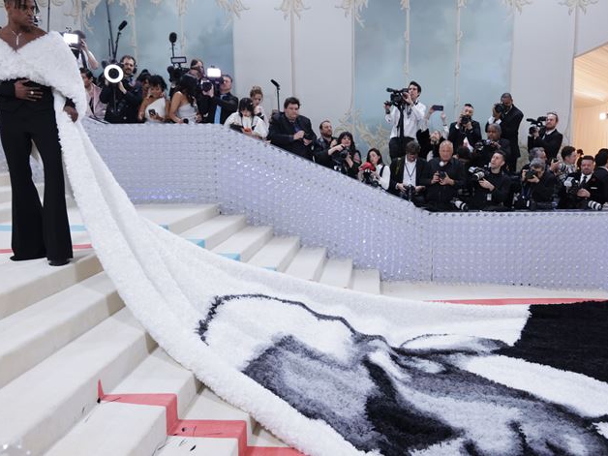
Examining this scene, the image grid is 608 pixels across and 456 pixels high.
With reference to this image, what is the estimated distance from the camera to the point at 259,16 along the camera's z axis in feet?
30.0

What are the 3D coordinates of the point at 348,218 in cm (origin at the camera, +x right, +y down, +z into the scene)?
(42, -9, 548)

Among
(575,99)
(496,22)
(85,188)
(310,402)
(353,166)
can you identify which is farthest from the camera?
(575,99)

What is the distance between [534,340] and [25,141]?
9.57 feet

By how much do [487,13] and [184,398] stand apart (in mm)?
8332

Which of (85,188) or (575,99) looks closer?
(85,188)

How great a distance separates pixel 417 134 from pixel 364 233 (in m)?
1.99

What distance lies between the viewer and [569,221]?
207 inches

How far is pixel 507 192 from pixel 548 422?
3.74 meters

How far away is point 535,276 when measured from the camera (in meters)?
5.41

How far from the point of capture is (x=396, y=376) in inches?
109

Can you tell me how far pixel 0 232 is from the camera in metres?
3.79

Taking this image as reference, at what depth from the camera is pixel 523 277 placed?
5422mm

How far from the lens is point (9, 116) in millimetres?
2838

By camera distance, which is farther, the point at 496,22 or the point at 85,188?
the point at 496,22

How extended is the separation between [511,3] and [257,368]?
26.7 ft

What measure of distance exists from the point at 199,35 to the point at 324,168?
4904 millimetres

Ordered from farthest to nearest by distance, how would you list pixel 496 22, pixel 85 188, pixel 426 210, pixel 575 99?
pixel 575 99, pixel 496 22, pixel 426 210, pixel 85 188

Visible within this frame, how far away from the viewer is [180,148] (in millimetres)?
5510

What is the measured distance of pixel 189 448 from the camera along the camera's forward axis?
198cm

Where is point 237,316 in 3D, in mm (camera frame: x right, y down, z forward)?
(-316, 423, 2837)

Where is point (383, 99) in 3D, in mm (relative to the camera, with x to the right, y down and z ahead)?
(1261, -2028, 9166)

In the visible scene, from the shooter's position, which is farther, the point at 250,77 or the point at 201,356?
the point at 250,77
